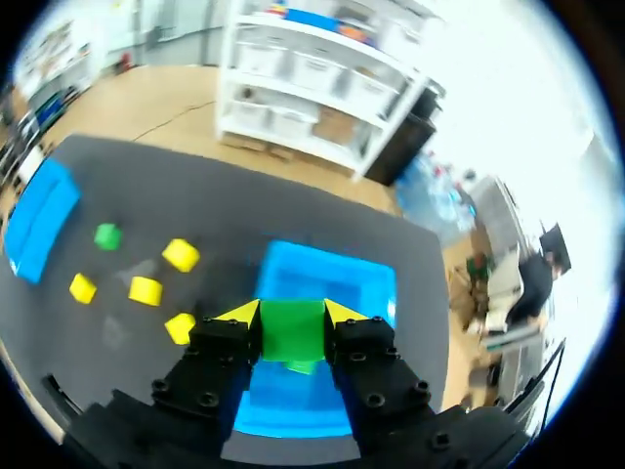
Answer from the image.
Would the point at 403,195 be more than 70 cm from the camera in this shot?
yes
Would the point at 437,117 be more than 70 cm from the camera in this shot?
yes
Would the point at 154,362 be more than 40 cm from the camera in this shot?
no
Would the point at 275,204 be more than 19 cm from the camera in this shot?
yes
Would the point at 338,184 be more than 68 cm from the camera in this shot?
yes
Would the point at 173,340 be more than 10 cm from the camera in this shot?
yes
